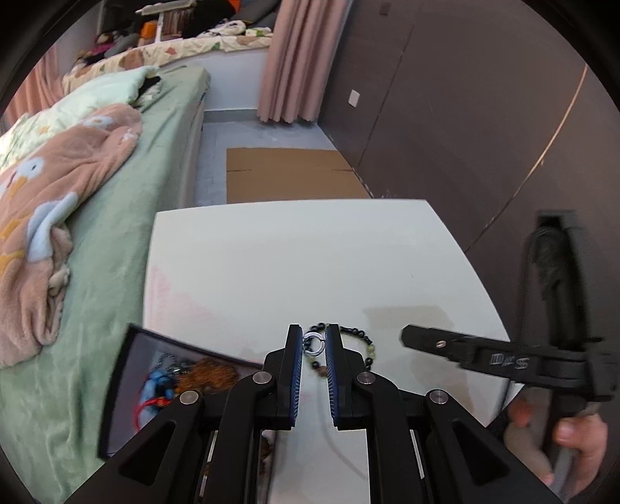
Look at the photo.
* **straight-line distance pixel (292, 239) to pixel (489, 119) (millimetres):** 704
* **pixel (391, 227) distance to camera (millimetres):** 325
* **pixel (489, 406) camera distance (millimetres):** 192
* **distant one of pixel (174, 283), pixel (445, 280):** pixel (445, 280)
